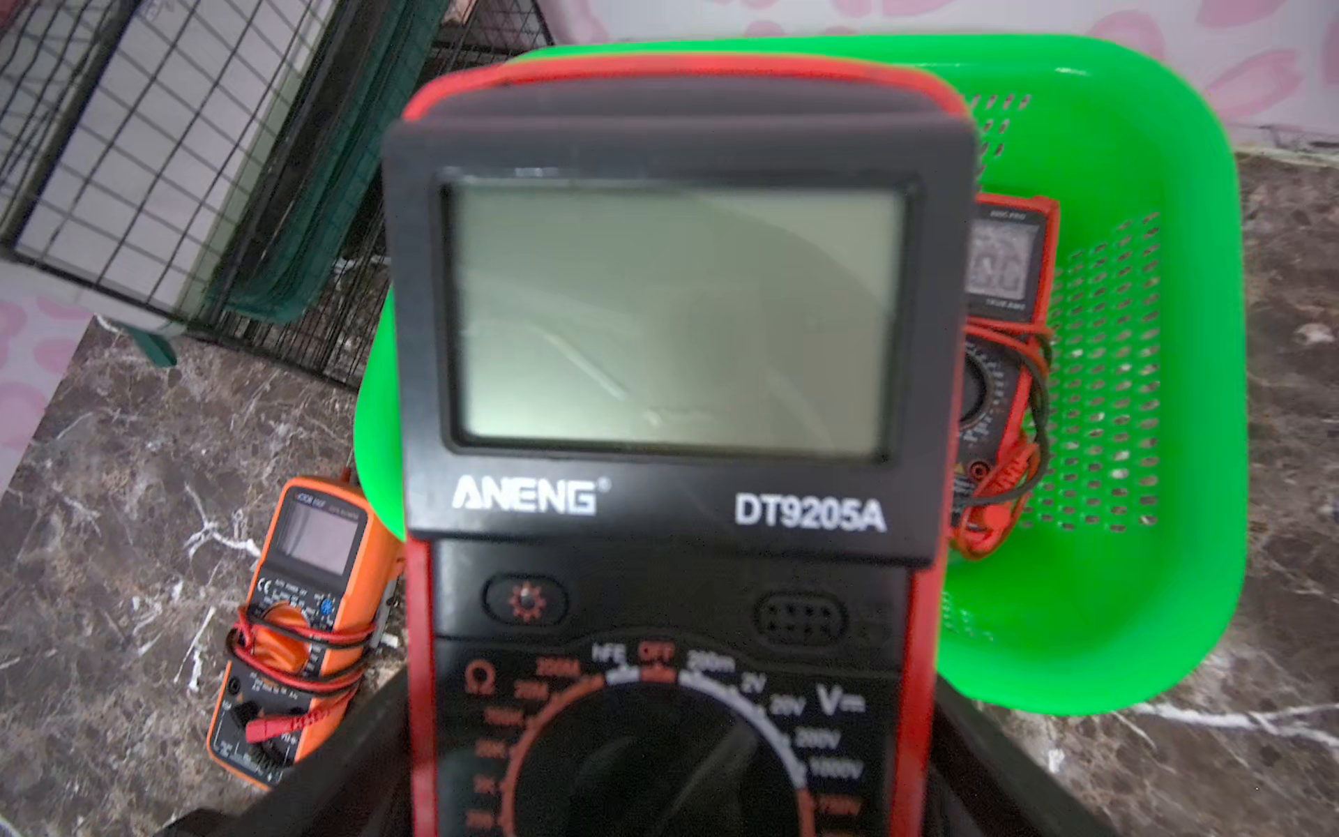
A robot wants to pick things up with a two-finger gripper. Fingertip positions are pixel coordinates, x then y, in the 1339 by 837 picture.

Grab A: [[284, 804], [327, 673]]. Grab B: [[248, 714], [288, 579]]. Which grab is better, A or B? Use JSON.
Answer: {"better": "B", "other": "misses"}

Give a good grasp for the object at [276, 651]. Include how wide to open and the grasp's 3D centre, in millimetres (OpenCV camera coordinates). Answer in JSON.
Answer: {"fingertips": [[255, 709], [295, 587]], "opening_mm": 69, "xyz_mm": [-239, 131, 288]}

